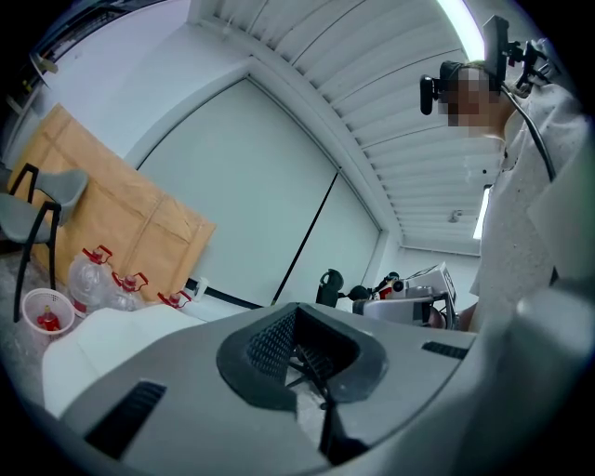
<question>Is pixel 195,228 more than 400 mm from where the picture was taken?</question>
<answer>yep</answer>
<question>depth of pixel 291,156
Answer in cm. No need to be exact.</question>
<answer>138</answer>
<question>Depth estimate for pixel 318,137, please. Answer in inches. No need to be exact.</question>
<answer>59</answer>
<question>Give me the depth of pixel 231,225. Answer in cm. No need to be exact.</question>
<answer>109</answer>
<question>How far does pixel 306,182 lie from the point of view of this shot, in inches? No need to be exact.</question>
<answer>59</answer>
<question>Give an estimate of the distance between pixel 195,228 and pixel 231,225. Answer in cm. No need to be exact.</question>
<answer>35</answer>
